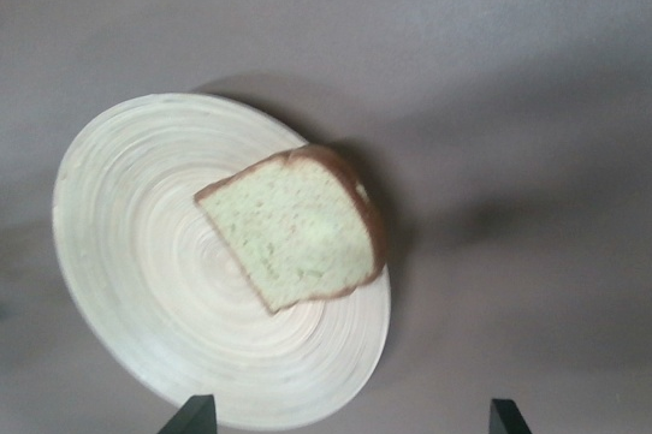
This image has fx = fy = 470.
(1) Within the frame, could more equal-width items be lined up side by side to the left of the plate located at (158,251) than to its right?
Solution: No
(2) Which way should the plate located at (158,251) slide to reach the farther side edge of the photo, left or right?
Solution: Right
